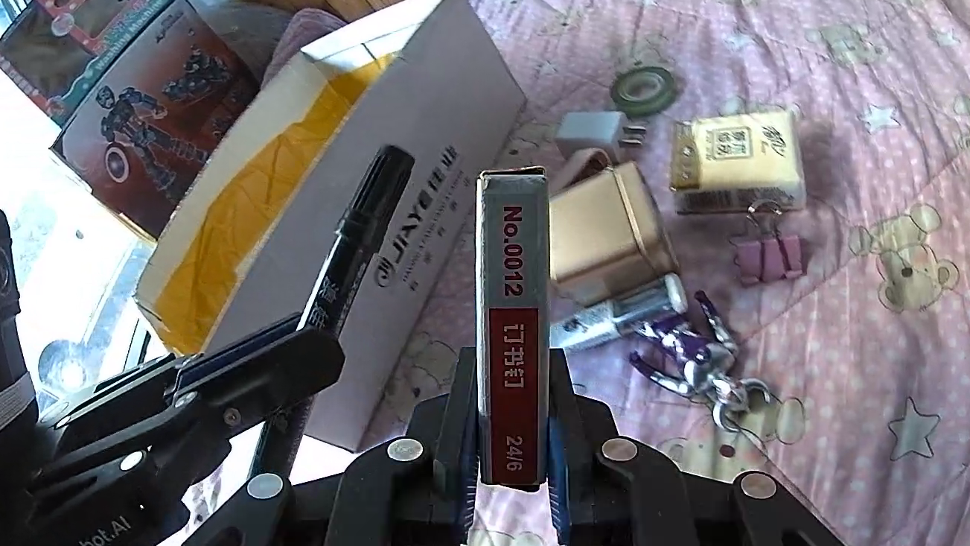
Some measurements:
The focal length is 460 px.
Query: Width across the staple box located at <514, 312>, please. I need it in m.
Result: roughly 0.015 m
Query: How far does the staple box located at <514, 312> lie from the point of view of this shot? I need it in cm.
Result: roughly 9.3 cm
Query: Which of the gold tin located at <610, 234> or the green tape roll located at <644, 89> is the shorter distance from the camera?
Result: the gold tin
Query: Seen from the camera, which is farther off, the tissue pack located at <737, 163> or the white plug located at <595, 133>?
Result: the white plug
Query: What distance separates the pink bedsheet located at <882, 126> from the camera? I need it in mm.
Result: roughly 204 mm
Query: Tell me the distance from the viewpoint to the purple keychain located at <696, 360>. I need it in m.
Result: roughly 0.185 m
